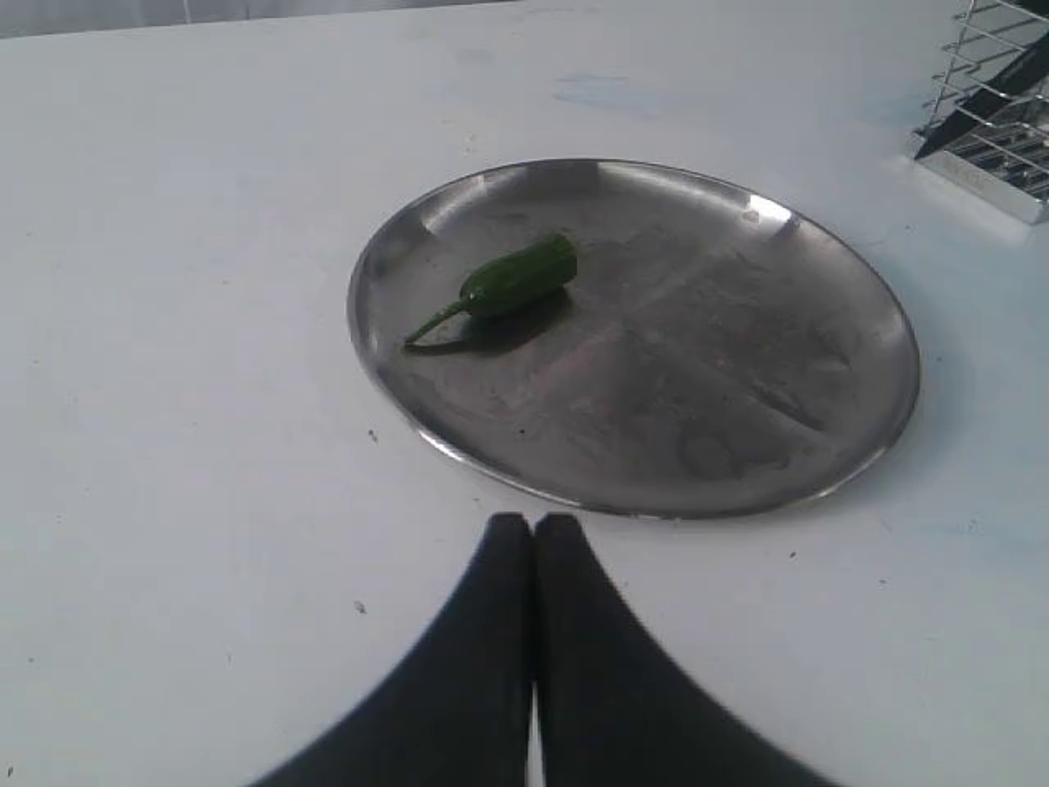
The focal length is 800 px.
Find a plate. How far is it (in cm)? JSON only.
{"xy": [738, 412], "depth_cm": 33.4}
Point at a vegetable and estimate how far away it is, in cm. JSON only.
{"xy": [522, 272], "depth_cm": 36.5}
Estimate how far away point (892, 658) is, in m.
0.253
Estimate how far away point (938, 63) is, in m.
0.720
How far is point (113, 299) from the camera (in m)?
0.368
